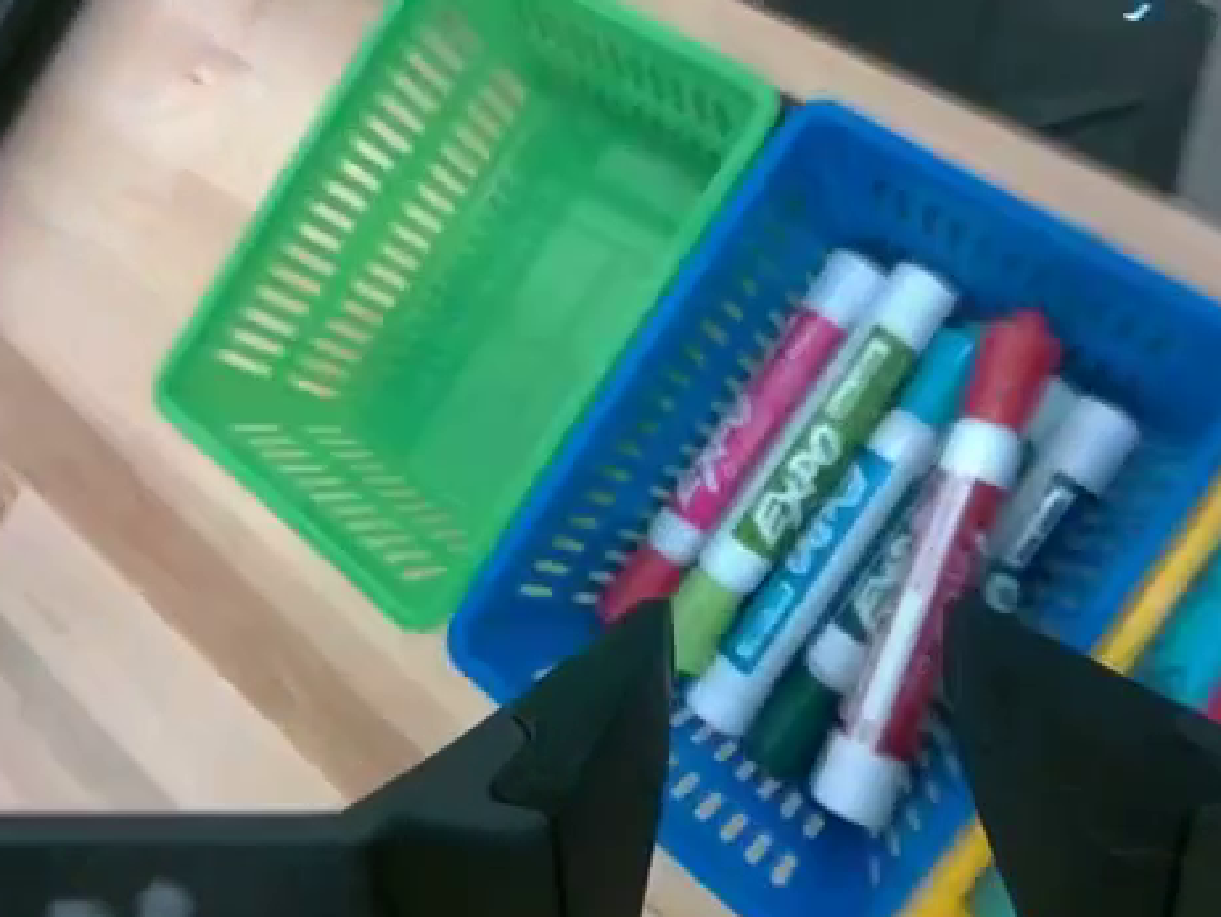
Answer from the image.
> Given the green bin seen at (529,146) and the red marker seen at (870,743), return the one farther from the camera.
The green bin.
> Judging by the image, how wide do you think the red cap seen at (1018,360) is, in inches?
0.6 in.
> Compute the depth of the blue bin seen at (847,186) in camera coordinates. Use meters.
0.204 m.
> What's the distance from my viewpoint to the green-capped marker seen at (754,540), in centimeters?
21.4 cm.
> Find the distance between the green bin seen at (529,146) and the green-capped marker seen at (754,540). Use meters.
0.148 m.
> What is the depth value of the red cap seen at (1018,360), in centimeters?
19.2 cm.
